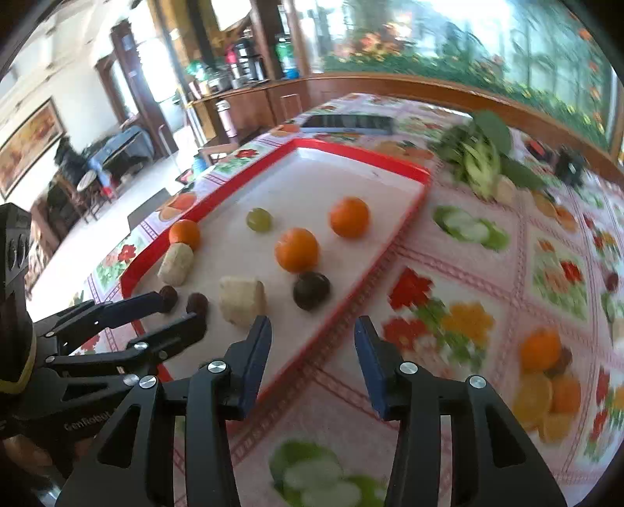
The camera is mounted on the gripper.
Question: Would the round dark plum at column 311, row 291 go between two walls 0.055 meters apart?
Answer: yes

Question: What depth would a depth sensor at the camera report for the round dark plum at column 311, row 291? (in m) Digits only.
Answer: 0.164

